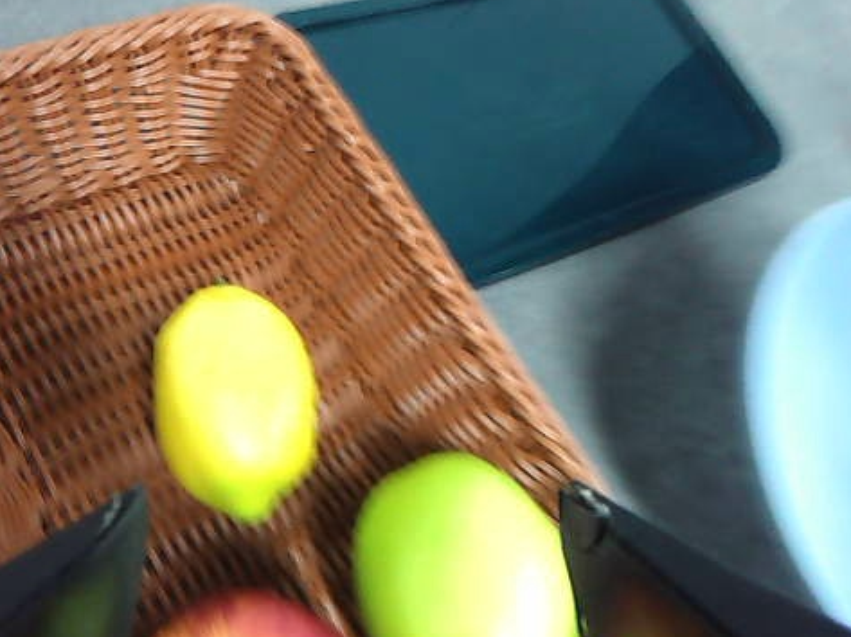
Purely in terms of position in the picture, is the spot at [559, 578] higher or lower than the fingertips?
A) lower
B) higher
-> A
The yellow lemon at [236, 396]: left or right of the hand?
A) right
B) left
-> B
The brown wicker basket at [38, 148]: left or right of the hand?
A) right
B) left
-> B
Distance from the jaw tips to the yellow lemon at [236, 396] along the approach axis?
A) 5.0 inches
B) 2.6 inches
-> A
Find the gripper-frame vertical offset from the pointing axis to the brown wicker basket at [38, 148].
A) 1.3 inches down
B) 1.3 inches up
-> B
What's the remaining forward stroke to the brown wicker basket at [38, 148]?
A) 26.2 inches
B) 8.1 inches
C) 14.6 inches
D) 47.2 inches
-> B
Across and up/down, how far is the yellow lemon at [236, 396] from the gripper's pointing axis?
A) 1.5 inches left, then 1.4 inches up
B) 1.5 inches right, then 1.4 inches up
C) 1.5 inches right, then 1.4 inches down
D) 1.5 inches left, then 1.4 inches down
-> D
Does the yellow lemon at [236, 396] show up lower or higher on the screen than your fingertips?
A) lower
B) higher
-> B
